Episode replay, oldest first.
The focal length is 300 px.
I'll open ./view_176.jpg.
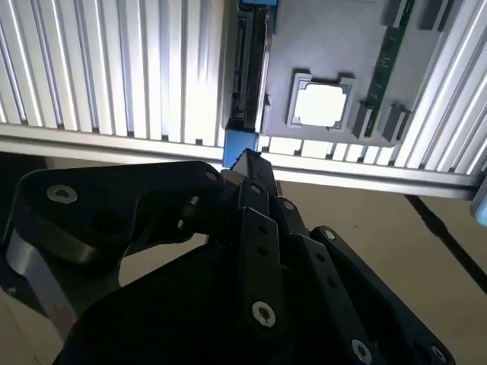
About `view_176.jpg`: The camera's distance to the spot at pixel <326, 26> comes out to 28.6 cm.
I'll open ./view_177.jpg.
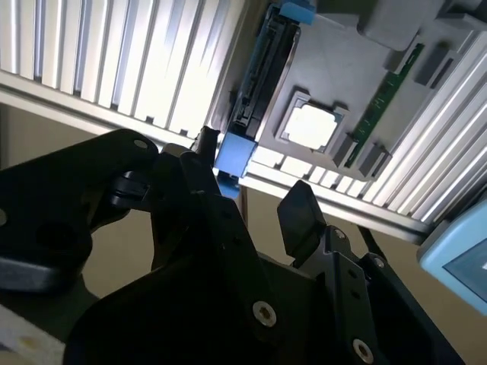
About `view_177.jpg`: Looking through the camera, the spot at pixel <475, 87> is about 31.1 cm away.
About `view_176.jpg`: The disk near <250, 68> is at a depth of 16.9 cm.
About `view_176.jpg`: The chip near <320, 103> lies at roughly 31.5 cm from the camera.
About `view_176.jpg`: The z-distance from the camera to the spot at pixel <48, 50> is 31.5 cm.
